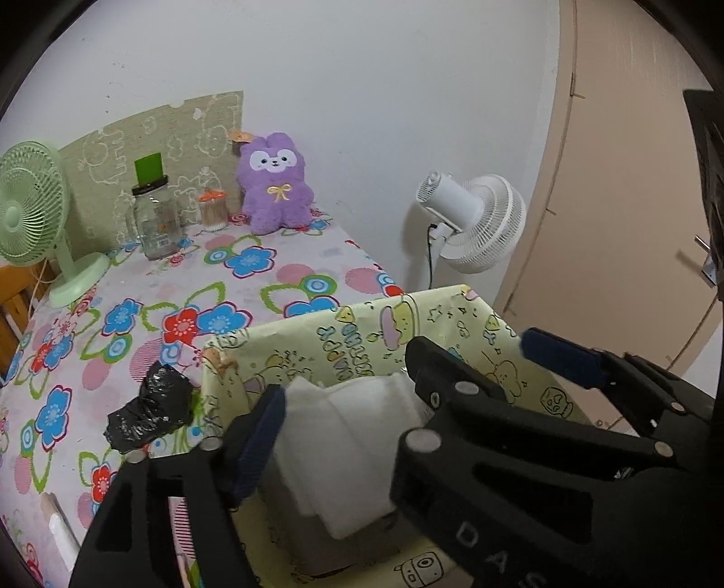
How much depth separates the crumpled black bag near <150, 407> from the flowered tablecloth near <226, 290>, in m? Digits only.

0.168

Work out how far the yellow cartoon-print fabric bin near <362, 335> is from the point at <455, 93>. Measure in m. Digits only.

0.783

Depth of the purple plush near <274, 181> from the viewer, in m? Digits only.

0.439

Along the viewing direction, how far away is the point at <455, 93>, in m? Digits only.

0.565

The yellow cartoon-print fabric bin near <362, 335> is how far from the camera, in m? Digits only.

0.189

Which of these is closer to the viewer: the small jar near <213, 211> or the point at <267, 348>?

point at <267, 348>

